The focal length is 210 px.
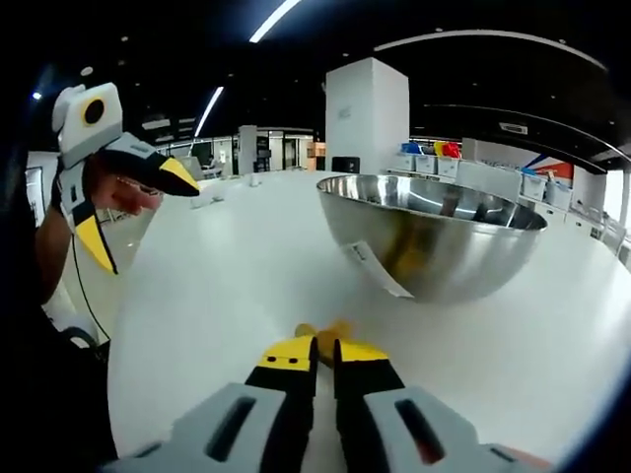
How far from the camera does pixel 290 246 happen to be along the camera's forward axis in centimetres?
27.0

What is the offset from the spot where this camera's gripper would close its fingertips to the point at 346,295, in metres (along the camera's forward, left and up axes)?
(0.048, -0.007, 0.005)

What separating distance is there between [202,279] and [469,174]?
1452 millimetres

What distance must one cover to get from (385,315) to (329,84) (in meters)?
3.928

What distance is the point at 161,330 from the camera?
0.114 m

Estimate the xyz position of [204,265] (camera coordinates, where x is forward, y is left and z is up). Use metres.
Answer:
(0.216, 0.143, -0.034)

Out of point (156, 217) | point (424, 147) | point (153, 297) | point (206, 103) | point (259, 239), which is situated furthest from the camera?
point (206, 103)

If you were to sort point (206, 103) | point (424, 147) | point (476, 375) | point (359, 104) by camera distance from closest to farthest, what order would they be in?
1. point (476, 375)
2. point (424, 147)
3. point (359, 104)
4. point (206, 103)

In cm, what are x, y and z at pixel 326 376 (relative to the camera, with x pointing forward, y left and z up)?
(10.1, -0.1, -8.1)

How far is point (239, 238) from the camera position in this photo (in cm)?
29.4

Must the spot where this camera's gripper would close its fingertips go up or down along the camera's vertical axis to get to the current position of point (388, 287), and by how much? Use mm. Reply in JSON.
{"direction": "up", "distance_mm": 25}

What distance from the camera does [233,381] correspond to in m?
0.091

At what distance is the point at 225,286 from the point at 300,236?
14.6 centimetres

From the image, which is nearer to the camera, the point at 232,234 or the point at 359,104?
the point at 232,234

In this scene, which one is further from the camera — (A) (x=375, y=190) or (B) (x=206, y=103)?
(B) (x=206, y=103)

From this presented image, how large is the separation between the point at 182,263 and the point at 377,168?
2909 millimetres

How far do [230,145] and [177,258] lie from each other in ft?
23.223

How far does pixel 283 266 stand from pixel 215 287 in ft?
0.253

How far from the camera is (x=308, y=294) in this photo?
0.177m

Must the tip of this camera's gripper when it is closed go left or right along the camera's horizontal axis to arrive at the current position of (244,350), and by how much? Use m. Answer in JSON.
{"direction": "left", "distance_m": 0.065}

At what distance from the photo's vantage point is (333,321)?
0.145 metres

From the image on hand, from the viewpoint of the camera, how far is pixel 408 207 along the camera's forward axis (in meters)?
0.218

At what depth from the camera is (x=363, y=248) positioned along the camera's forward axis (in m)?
0.111

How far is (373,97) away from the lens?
95.34 inches

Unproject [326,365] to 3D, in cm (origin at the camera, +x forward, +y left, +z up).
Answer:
(10.7, -0.1, -7.6)

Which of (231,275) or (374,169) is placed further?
(374,169)

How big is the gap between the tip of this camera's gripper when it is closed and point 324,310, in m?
0.032
